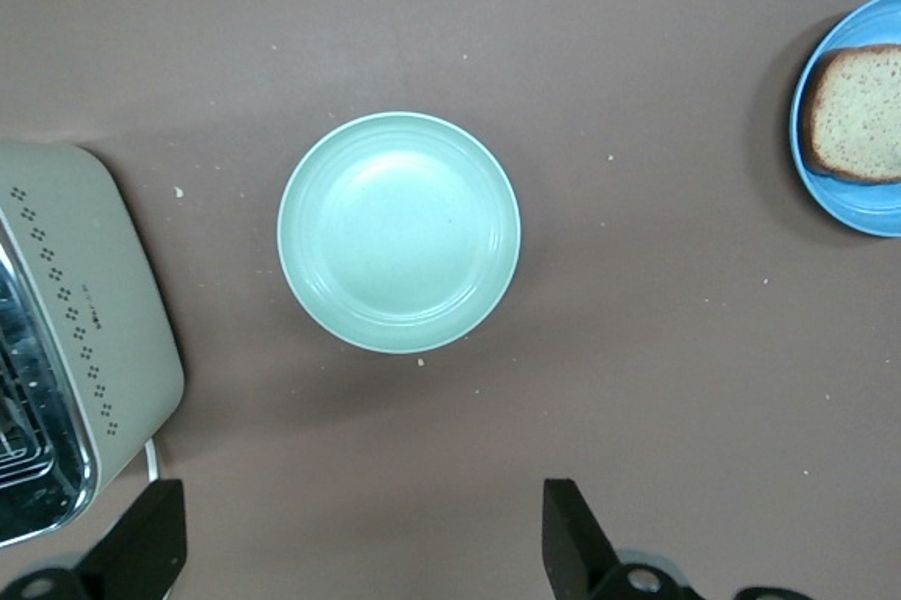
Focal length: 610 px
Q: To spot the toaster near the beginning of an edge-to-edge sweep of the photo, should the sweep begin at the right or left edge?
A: Left
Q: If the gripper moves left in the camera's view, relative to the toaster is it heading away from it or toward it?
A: Toward it
